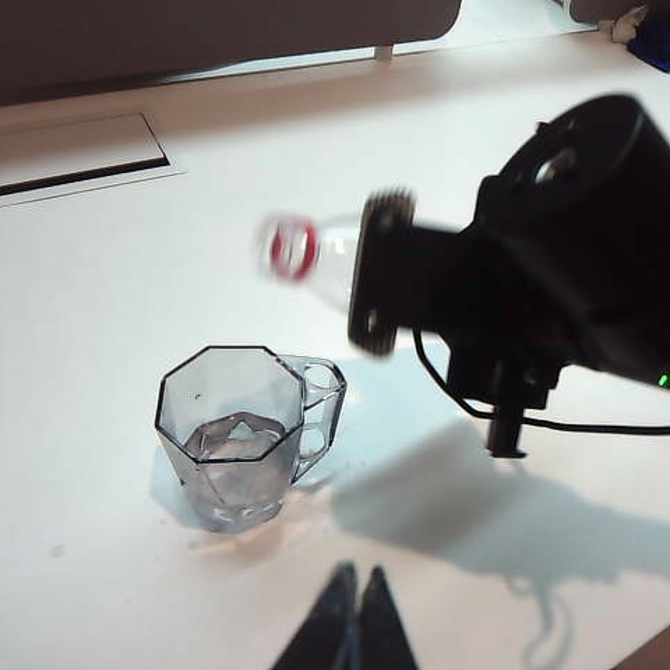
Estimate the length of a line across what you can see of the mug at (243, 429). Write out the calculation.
Actual span ≈ 12.2 cm
Endpoints: (222, 530), (261, 347)
Apparent span = √((261 − 222)² + (530 − 347)²) = 187 px
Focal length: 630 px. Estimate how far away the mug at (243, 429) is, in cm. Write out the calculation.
Distance = focal length × actual span / apparent span = 630 × 12.2 / 187 = 41.1 cm
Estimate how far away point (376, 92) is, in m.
0.780
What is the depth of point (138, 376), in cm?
47.0
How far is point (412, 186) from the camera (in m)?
0.674
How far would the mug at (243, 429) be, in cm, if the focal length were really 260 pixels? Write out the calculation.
Distance = focal length × actual span / apparent span = 260 × 12.2 / 187 = 17.0 cm
